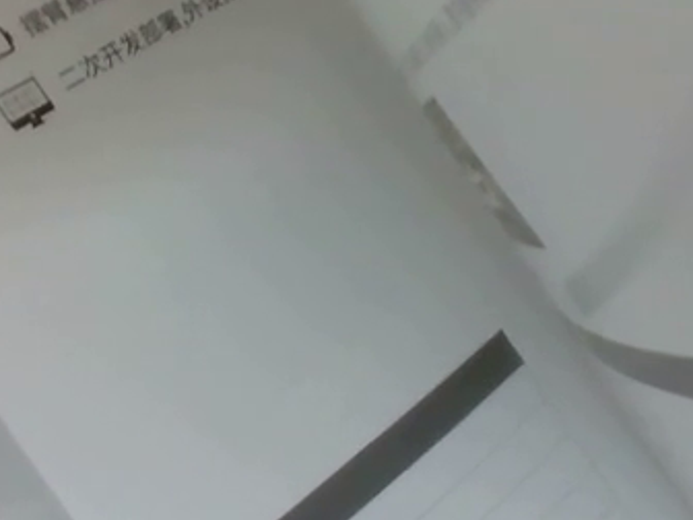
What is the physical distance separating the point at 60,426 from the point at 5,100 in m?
0.054

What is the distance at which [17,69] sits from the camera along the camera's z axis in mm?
204

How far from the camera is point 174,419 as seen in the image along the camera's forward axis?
0.667 feet

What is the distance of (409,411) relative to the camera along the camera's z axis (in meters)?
0.221

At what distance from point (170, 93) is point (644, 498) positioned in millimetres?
118

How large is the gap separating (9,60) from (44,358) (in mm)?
49

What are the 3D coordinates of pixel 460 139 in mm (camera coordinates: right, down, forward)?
(22, -23, 234)

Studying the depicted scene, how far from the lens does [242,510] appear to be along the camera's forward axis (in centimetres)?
20.5

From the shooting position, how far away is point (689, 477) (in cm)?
23.7

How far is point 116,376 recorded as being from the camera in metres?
0.201

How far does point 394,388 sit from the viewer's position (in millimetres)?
221

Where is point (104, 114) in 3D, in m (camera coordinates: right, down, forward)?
(-0.041, -0.025, 0.209)

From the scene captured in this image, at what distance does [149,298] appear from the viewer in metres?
0.206

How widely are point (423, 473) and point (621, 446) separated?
4.5 centimetres

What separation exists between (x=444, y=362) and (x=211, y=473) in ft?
0.162

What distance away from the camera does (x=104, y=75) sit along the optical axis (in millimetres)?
211

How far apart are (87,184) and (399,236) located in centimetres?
5.9

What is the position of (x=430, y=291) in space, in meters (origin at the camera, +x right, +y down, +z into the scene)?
(0.015, 0.006, 0.231)
